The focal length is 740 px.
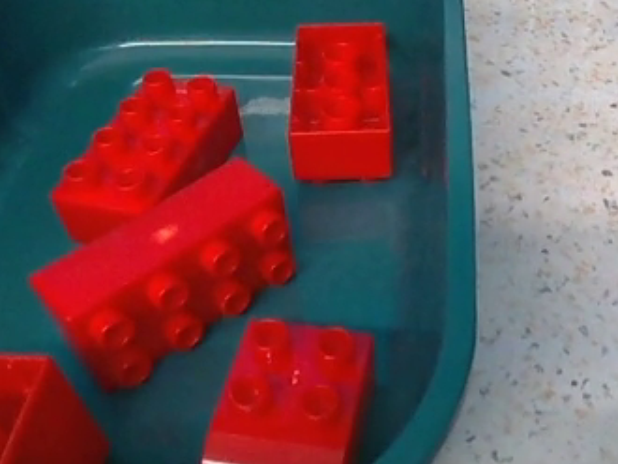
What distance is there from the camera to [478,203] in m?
0.238

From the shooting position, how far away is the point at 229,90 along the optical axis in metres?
0.250

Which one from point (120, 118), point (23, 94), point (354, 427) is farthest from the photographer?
point (23, 94)

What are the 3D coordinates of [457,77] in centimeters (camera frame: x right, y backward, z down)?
(3.5, -17.3, -3.6)

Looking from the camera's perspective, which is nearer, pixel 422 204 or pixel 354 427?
pixel 354 427

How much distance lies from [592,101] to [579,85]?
1.2 centimetres

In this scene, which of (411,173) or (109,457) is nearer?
(109,457)

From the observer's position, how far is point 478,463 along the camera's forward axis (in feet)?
0.569

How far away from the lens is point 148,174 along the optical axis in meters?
0.222

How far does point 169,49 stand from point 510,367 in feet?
0.576

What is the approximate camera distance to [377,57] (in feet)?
0.815

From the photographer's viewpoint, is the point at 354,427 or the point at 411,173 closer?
the point at 354,427

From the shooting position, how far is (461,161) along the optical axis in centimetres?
15.4

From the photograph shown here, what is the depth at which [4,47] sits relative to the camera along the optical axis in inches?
10.55

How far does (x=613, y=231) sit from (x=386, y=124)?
0.260ft

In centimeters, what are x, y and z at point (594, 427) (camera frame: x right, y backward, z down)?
(7.3, -17.7, 5.0)

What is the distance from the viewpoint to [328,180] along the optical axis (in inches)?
9.55

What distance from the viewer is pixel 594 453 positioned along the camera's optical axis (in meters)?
0.171

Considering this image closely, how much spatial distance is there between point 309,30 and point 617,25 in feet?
0.460

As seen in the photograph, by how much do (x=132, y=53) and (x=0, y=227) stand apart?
85 mm

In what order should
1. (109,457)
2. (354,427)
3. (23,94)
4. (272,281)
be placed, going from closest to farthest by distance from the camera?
1. (354,427)
2. (109,457)
3. (272,281)
4. (23,94)

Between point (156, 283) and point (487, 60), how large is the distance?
0.176 m

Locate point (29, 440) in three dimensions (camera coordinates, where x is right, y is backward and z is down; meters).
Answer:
(-0.054, -0.148, 0.041)
